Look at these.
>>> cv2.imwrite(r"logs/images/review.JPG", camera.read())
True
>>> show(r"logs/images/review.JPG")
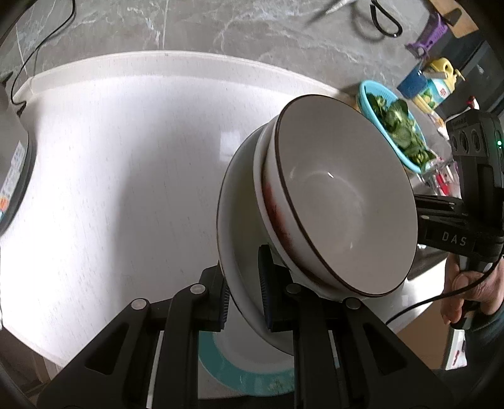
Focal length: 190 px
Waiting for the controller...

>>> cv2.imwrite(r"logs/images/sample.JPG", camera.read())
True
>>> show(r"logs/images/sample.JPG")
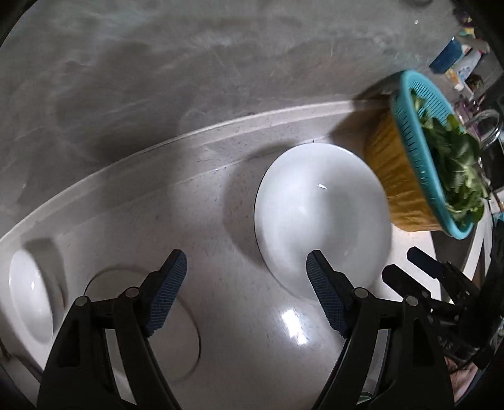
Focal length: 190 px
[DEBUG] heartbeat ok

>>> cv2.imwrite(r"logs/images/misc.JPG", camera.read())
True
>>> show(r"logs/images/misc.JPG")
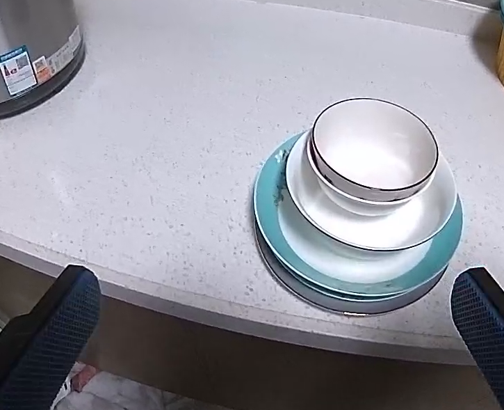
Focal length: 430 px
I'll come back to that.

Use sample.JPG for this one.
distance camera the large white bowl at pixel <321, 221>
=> 25.4cm
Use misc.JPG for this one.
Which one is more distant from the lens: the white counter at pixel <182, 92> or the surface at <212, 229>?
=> The white counter at pixel <182, 92>
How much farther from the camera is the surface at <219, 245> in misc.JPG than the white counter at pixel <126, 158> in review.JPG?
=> 22.2cm
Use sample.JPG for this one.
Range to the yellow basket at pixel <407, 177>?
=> 20.1cm
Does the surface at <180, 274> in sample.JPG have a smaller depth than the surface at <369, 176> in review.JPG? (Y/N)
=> Y
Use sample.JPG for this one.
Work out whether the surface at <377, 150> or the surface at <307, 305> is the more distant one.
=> The surface at <377, 150>
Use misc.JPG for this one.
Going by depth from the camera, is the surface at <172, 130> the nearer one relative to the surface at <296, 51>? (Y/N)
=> Y
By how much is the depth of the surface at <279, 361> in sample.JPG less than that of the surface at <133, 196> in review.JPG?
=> 8.0cm
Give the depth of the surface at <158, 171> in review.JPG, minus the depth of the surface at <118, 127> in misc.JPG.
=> -32.2cm
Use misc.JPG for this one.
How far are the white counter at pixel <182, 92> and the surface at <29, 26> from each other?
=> 26.8cm
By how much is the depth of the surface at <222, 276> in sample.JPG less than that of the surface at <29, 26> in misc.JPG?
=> 31.6cm
